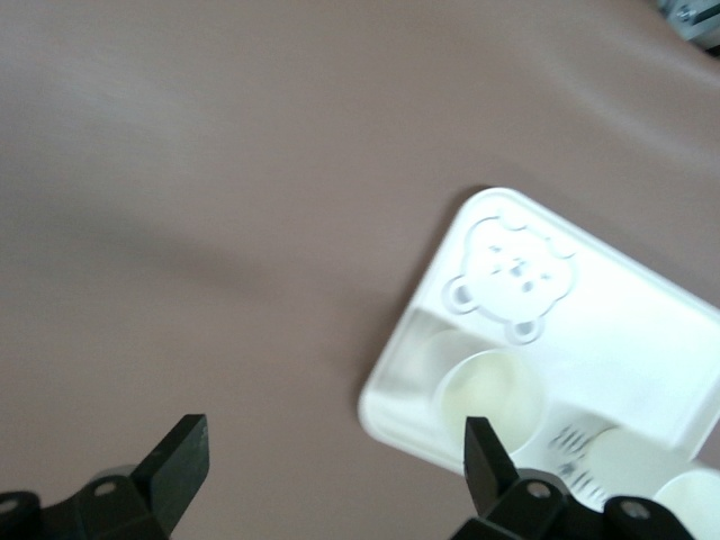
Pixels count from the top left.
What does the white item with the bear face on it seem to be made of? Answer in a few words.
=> Smooth white plastic
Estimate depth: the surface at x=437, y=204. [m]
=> That's 0.338 m.
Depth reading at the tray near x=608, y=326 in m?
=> Roughly 0.372 m.
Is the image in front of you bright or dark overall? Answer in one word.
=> Bright
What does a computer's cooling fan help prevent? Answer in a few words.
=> Overheating of its parts
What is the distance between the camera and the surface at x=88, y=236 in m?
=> That's 0.307 m.
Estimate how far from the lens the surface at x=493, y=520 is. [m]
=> That's 0.089 m.
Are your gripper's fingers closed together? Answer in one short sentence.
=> No, they are spread apart.
